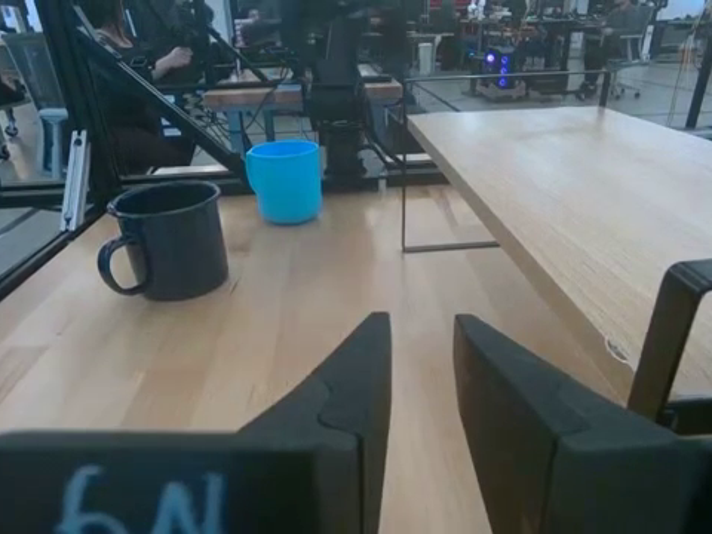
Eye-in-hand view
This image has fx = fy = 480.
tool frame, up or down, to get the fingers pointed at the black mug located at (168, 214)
Go down.
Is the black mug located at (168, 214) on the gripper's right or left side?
That's left.
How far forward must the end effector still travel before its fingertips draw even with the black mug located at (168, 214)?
I'd say 12.4 in.
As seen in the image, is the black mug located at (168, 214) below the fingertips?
No.
